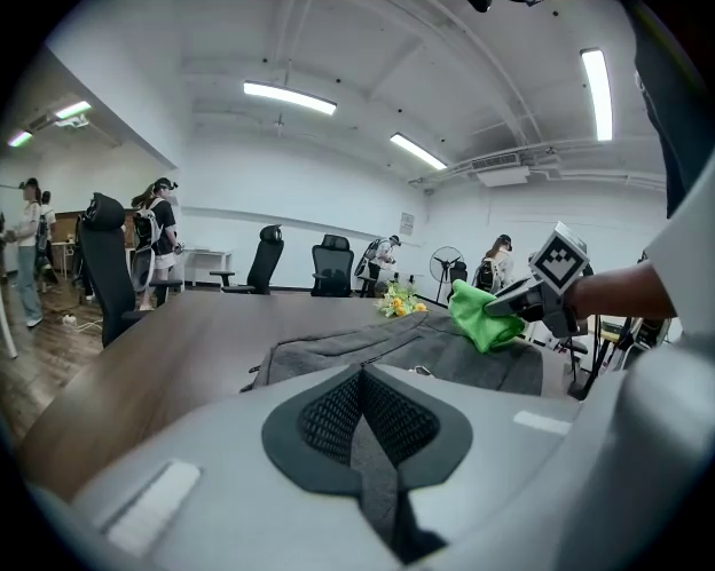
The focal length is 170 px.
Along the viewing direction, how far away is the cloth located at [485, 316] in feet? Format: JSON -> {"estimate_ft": 0.9}
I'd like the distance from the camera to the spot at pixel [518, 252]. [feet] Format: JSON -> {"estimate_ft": 8.1}
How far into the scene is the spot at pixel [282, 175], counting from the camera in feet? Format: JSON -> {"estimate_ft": 8.9}
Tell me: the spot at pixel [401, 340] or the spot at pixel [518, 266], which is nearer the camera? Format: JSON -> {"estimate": "spot at pixel [401, 340]"}
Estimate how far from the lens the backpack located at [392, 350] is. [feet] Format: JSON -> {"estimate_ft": 1.0}
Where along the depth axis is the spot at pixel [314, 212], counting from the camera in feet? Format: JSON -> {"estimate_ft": 10.4}
